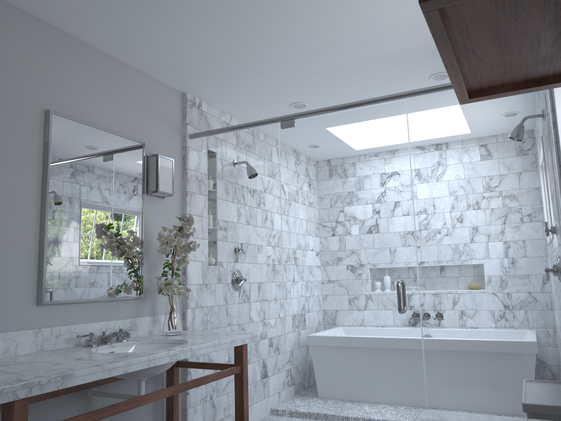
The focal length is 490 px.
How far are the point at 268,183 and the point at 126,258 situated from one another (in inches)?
181

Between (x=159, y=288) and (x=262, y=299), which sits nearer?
(x=159, y=288)

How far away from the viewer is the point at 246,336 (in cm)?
281

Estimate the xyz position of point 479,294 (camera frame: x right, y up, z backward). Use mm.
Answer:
(2554, -1075, -6249)

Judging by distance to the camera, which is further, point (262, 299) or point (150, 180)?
point (262, 299)

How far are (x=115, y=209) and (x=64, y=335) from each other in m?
0.75

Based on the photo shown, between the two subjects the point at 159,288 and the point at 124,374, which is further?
the point at 159,288

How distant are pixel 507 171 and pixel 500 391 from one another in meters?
3.28

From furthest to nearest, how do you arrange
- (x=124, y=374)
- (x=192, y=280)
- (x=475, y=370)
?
(x=192, y=280)
(x=475, y=370)
(x=124, y=374)

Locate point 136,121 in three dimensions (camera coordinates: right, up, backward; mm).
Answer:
(-910, 563, -3073)

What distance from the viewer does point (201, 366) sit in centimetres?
295

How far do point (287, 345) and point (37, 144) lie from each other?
4455mm

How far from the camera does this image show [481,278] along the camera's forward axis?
6.43m

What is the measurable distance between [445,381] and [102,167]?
14.1 feet

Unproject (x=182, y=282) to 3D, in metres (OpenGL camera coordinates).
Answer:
(-0.62, -0.45, -3.05)

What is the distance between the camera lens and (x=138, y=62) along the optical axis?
9.92ft

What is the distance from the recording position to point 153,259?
10.1ft

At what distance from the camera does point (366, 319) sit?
655cm

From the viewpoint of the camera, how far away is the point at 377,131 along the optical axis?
25.9ft

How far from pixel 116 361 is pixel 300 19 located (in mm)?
1896

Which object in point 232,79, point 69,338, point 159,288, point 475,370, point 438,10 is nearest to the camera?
point 438,10

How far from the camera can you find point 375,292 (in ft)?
21.8

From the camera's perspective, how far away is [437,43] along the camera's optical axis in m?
1.12
